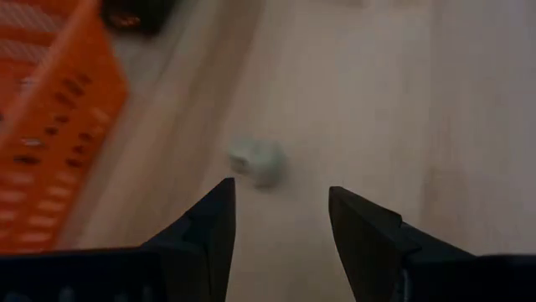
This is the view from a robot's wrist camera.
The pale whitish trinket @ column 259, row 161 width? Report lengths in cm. 3.0 cm
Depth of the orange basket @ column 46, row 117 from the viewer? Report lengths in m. 0.107 m
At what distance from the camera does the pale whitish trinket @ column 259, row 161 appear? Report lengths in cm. 14.0 cm
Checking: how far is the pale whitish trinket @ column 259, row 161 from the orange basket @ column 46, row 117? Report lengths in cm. 9.2 cm
